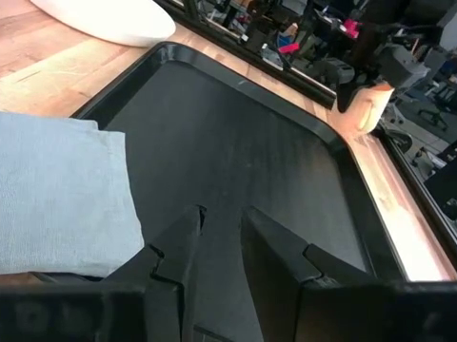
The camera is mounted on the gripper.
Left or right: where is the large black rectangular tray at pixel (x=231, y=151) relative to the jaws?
right
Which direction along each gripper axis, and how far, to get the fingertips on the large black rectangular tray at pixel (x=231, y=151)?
right: 0.030 m; down: 0.051 m; forward: 0.257 m
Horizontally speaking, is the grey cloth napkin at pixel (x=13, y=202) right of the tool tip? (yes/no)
no
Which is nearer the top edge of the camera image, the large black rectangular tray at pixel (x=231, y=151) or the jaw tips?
the large black rectangular tray at pixel (x=231, y=151)
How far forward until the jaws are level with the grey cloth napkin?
about 0.070 m
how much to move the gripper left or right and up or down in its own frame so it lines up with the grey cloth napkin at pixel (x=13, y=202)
left: 0.120 m; down: 0.026 m
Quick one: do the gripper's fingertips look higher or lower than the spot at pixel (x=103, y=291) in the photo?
higher
